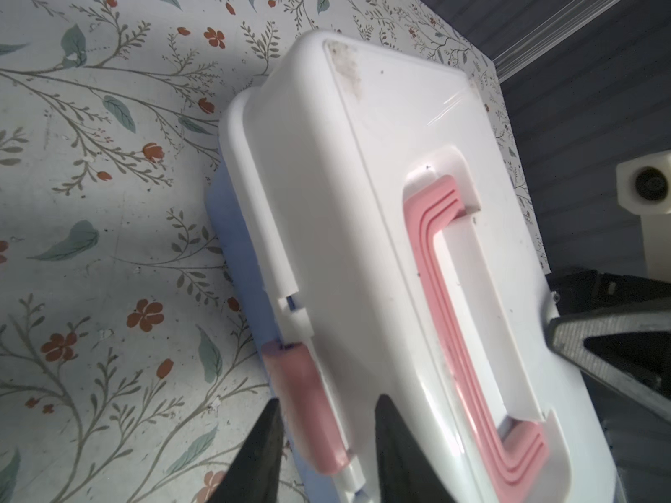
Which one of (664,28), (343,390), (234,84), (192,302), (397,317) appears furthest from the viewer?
(664,28)

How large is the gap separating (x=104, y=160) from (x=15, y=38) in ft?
0.228

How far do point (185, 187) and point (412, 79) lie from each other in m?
0.146

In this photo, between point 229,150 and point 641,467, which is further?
point 641,467

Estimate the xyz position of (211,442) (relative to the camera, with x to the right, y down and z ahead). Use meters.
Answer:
(-0.070, 0.102, 0.159)

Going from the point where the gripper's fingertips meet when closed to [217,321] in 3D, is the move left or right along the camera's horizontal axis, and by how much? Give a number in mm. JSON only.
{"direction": "left", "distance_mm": 71}

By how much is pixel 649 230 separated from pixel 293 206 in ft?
0.727

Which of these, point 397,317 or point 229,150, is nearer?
point 397,317

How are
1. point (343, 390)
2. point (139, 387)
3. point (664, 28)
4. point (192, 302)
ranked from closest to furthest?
point (343, 390) → point (139, 387) → point (192, 302) → point (664, 28)

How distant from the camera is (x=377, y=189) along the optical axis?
0.308ft

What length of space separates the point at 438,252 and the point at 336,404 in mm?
74

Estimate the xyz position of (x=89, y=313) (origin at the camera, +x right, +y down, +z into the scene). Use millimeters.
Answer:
(-124, 29, 140)

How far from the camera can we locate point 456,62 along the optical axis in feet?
1.655

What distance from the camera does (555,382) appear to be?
14.7 centimetres

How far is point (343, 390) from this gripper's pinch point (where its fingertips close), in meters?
0.019

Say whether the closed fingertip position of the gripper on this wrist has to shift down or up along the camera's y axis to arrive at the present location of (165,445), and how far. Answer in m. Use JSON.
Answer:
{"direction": "down", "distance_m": 0.045}

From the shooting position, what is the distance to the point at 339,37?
100mm

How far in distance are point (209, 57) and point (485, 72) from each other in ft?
1.910

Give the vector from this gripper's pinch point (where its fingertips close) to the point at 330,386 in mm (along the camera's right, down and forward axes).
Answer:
(1, 1, 23)

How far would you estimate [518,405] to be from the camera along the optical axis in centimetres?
13.4

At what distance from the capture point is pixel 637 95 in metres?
0.517

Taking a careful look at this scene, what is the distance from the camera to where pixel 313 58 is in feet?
0.303

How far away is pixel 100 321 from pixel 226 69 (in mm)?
187

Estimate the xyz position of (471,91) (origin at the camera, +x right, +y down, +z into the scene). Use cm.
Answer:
(7.9, -8.7, 16.6)

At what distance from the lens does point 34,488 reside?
0.382ft

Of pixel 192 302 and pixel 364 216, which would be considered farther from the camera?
pixel 192 302

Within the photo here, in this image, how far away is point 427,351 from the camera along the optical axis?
0.307 ft
